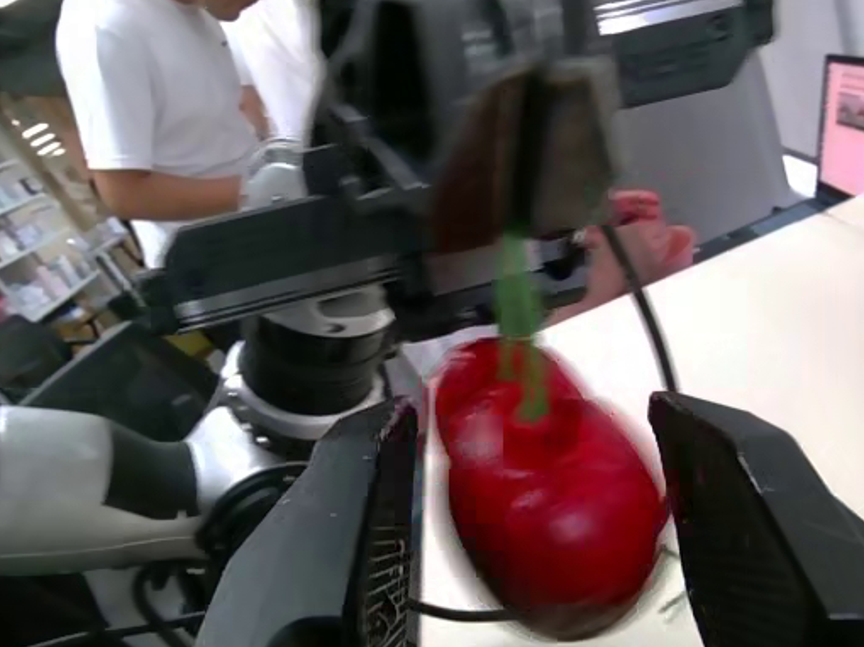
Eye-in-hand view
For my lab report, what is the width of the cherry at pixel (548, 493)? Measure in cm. Best guess: 2.5 centimetres.
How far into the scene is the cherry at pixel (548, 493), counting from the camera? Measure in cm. About 7.9 centimetres.
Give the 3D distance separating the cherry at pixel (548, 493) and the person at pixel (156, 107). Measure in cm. Somewhere around 104.6 centimetres.
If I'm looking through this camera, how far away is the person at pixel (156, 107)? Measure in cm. Close to 93.2 centimetres.
